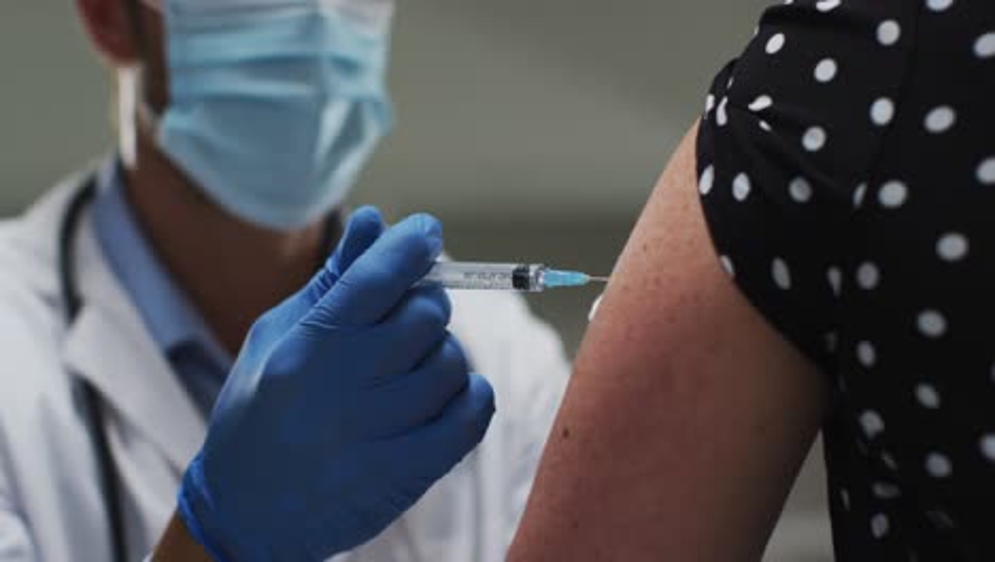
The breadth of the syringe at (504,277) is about 1.1 centimetres.
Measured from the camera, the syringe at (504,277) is 80.1 centimetres away.
